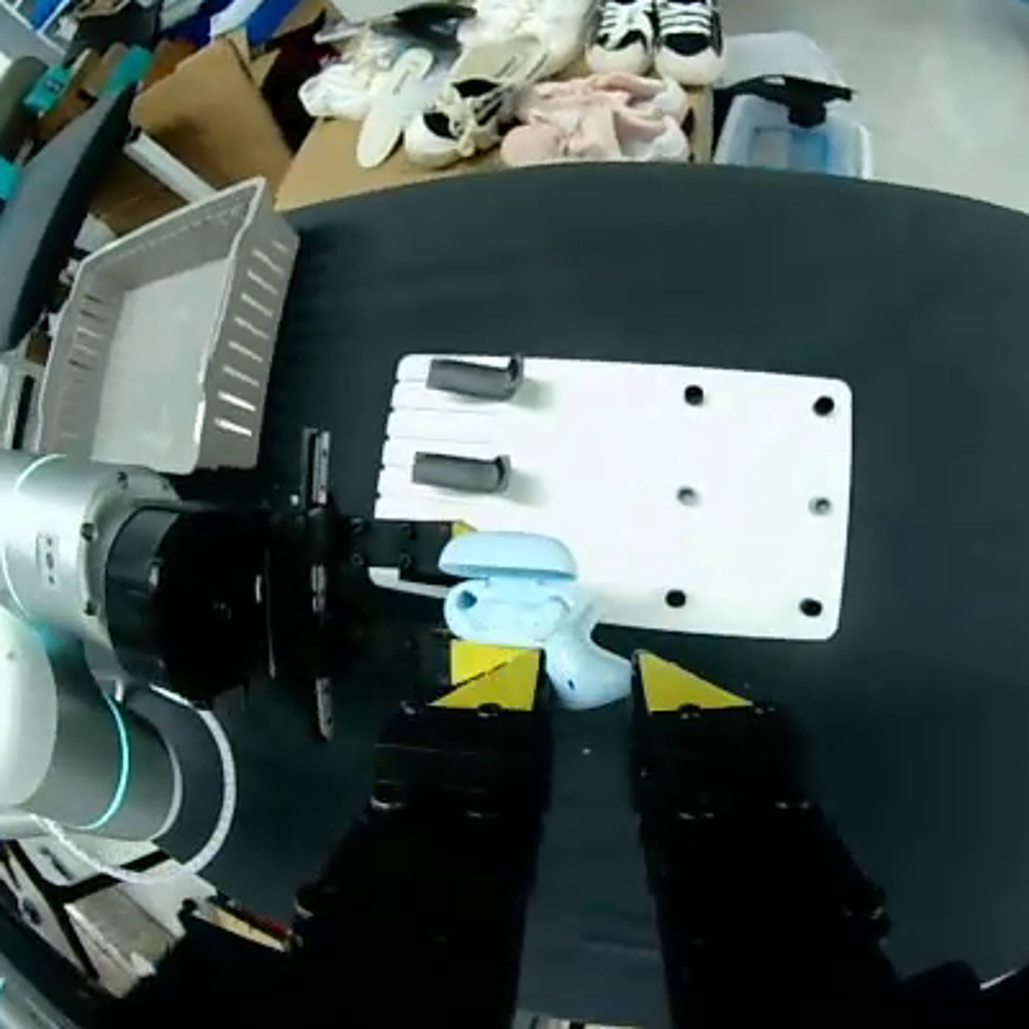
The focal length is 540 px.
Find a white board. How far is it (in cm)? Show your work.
Position in the image: (714, 501)
Edges: (603, 620), (625, 364)
Size in pixels = √((625 − 603)² + (620 − 364)²) = 257 px
Physical size ≈ 15.6 cm
Depth = focal length × physical size ÷ size in pixels = 540 × 15.6 ÷ 257 = 32.8 cm
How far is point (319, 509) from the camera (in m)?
0.197
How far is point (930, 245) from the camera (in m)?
0.323
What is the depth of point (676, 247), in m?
0.352
